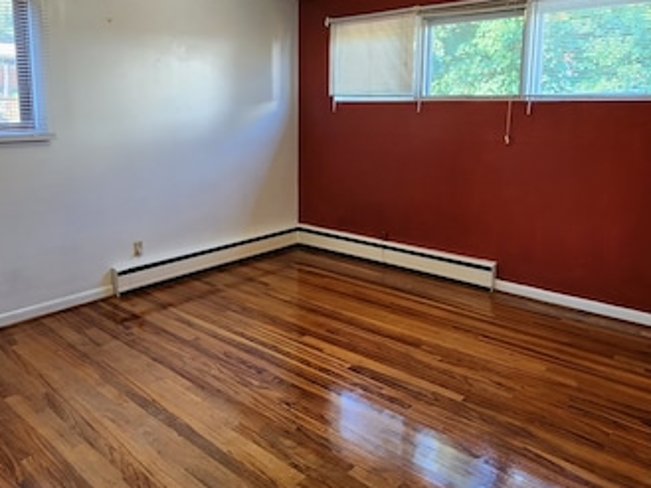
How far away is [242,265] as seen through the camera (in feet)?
14.0

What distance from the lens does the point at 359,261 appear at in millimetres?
4429

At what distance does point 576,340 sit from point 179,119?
301cm

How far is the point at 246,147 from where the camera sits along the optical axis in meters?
4.23

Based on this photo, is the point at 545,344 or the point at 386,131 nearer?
the point at 545,344

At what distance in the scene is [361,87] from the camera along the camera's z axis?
13.5 feet

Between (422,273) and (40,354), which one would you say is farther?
(422,273)

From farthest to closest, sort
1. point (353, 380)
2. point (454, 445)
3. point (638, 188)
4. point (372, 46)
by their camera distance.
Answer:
point (372, 46) > point (638, 188) > point (353, 380) > point (454, 445)

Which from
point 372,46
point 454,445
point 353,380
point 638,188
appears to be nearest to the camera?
point 454,445

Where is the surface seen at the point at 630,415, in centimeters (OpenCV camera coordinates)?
(130, 71, 235)

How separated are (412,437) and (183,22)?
3103mm

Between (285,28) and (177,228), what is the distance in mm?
2031

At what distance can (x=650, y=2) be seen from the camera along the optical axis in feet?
9.16

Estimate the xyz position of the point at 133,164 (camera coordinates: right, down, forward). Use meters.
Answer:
(-1.38, -0.59, 3.46)

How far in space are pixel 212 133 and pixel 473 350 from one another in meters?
2.48

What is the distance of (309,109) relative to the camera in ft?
14.9

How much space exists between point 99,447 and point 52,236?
1630 millimetres

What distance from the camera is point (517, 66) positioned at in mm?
3301

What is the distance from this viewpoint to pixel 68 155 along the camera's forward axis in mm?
3085

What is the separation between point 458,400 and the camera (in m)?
2.43

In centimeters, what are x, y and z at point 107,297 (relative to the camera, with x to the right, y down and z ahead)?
(-152, 34, 349)

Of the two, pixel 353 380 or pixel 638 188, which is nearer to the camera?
pixel 353 380

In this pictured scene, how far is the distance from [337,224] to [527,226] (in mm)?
1673
